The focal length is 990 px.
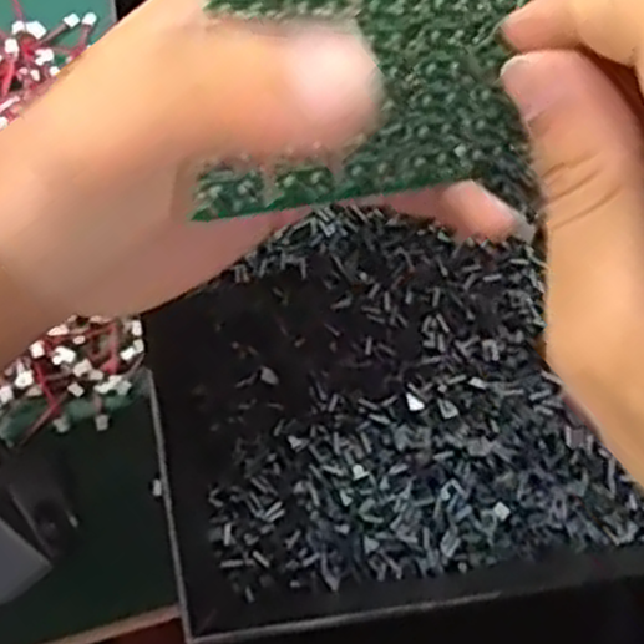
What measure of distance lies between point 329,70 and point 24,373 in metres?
0.206

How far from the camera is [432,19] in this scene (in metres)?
0.214

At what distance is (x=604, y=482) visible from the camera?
29.4 cm

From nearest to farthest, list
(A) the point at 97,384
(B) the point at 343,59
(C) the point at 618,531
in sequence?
(B) the point at 343,59
(C) the point at 618,531
(A) the point at 97,384

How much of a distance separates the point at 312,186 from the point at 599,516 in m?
0.141

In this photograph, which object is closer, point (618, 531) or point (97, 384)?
point (618, 531)

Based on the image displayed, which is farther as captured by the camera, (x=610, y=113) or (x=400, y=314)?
(x=400, y=314)

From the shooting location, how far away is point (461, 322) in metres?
0.296

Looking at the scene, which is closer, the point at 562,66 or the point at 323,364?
the point at 562,66

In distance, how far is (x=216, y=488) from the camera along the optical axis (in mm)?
304

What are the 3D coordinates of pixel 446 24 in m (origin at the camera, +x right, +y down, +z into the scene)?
(0.028, -0.067, 0.216)

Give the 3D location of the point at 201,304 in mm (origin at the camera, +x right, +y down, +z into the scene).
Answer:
(-38, -6, 313)

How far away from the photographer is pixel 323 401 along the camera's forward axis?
0.986ft

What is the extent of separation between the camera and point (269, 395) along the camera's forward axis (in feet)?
0.997

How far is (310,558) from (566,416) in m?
0.085

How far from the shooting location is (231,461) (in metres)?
0.304

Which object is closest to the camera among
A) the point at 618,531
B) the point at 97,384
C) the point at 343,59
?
the point at 343,59

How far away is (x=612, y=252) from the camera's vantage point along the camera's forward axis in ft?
0.550

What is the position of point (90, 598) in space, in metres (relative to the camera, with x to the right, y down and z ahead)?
(-0.074, 0.087, 0.327)

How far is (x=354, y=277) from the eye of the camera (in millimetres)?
304

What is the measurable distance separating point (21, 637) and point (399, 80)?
21.8 centimetres

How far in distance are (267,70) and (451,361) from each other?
0.158m

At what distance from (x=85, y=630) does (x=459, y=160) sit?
0.194 metres
